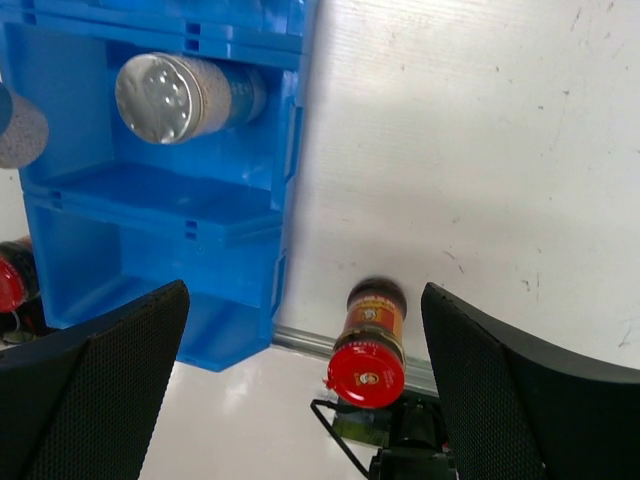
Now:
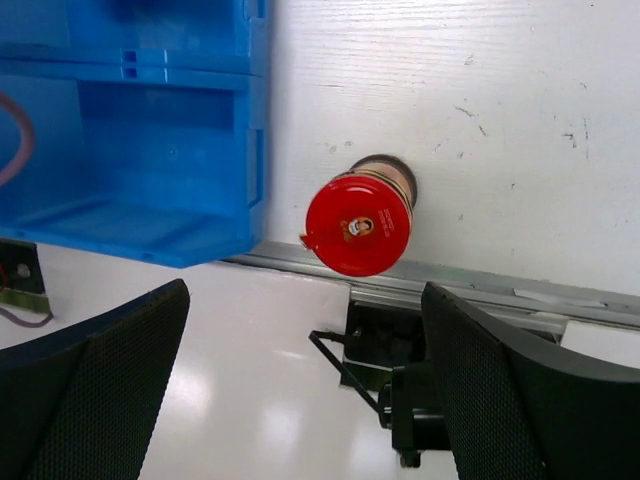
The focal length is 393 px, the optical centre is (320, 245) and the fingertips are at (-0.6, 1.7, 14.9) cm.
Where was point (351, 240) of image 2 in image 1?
[361, 385]
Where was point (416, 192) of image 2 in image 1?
[405, 308]
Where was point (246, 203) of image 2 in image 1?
[269, 312]
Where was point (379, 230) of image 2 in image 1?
[382, 382]
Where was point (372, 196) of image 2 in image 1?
[379, 362]
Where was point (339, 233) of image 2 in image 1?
[352, 380]
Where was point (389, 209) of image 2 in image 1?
[390, 370]
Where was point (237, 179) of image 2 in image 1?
[263, 295]
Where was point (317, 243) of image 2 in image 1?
[335, 384]
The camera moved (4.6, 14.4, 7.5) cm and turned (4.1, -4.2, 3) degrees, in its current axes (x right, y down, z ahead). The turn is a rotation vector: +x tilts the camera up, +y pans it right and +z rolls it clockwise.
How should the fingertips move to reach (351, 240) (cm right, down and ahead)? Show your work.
Match in image 1: (361, 385)
Lens distortion: small
With the camera's turn undone = (361, 385) rotated by (-4.1, 4.2, -3) degrees = (400, 416)
Disparity in y = 416 - 240 = 176 px
Pixels from centre = 416 - 245 = 171 px
Depth = (focal length * move down - pixels from centre * move ahead) / disparity = (393 * 14.4 - 171 * 7.5) / 176 = (5659.2 - 1282.5) / 176 = 4376.7 / 176 = 24.9 cm
Right of the camera = (x - centre x) * depth / focal length = (351 - 320) * 24.9 / 393 = 2.0 cm
Down from the camera = (y - centre y) * depth / focal length = (240 - 245) * 24.9 / 393 = -0.3 cm
From the fingertips = (right, down, depth) - fingertips = (2.0, -0.3, 24.9) - (-0.6, 1.7, 14.9) = (2.6, -2.0, 10.0) cm
Would the fingertips close on that exact spot? no
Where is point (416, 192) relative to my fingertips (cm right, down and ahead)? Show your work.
Match in image 1: (405, 308)
Lens distortion: small
With the camera's turn undone = (405, 308) rotated by (-4.1, 4.2, -3) degrees = (441, 333)
Disparity in y = 333 - 192 = 141 px
Pixels from centre = 333 - 245 = 88 px
Depth = (focal length * move down - pixels from centre * move ahead) / disparity = (393 * 14.4 - 88 * 7.5) / 141 = (5659.2 - 660) / 141 = 4999.2 / 141 = 35.5 cm
Right of the camera = (x - centre x) * depth / focal length = (416 - 320) * 35.5 / 393 = 8.7 cm
Down from the camera = (y - centre y) * depth / focal length = (192 - 245) * 35.5 / 393 = -4.8 cm
From the fingertips = (right, down, depth) - fingertips = (8.7, -4.8, 35.5) - (-0.6, 1.7, 14.9) = (9.3, -6.5, 20.6) cm
Would the fingertips close on that exact spot? no
